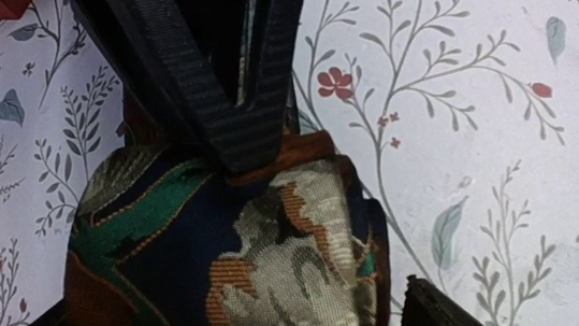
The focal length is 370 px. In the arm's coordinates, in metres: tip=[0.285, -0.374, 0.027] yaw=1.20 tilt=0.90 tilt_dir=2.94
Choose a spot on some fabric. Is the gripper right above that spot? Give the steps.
Fabric: at (208, 275)
Spot straight below the gripper: (255, 303)
Error right in the picture ~ -0.001 m
Error up in the picture ~ 0.008 m
Picture right, in the arm's axes = (cos(yaw), sin(yaw)) = (cos(1.20), sin(1.20)) = (0.362, 0.932)
Picture up, in the arm's axes = (-sin(yaw), cos(yaw)) = (-0.932, 0.362)
Move = error right * picture right + error up * picture up = -0.001 * (0.362, 0.932) + 0.008 * (-0.932, 0.362) = (-0.008, 0.002) m
Target = tip + move = (0.285, -0.374) + (-0.008, 0.002) = (0.277, -0.372) m
Length of the move = sqrt((-0.008)**2 + 0.002**2) = 0.008 m
Lined up (within 0.02 m)? 0.008 < 0.02, so yes
